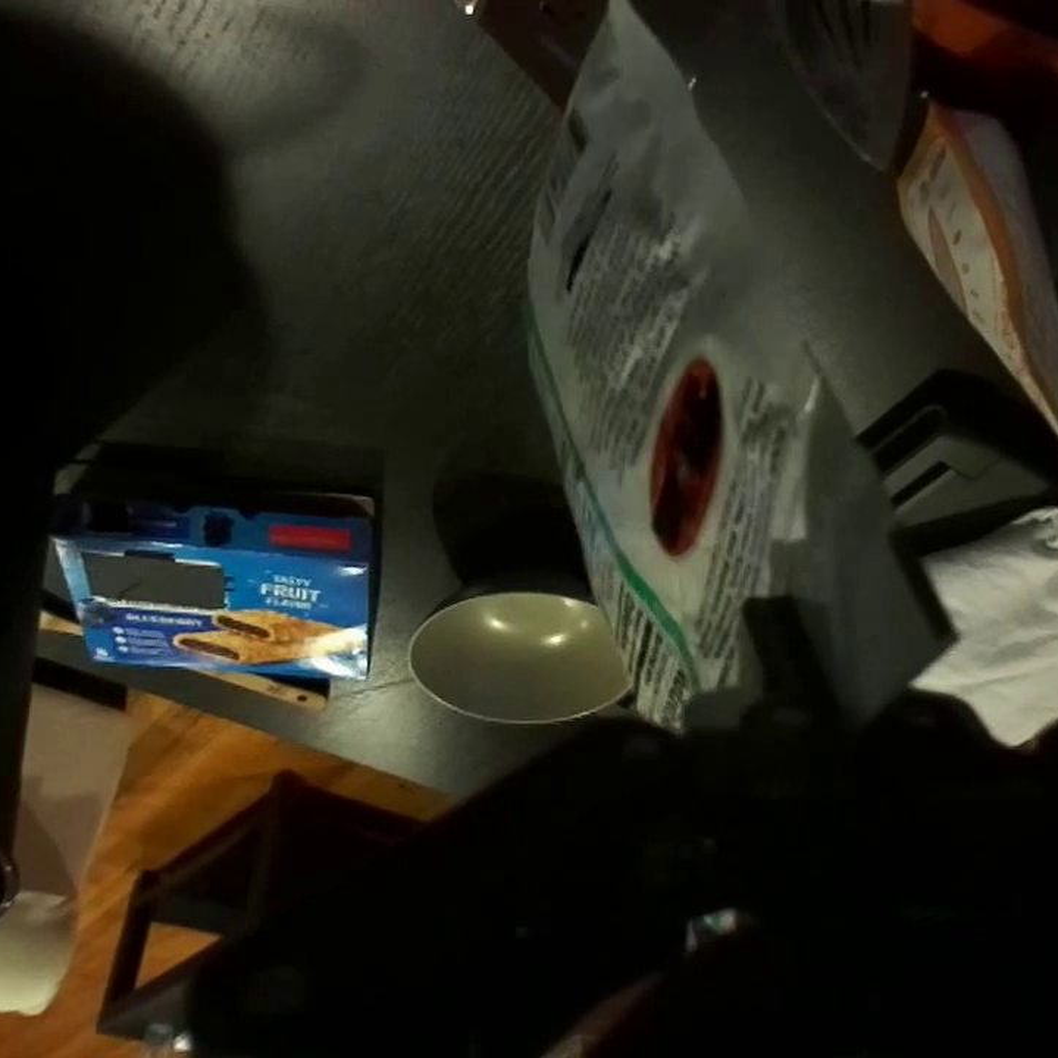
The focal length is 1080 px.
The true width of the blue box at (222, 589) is 19.6cm.
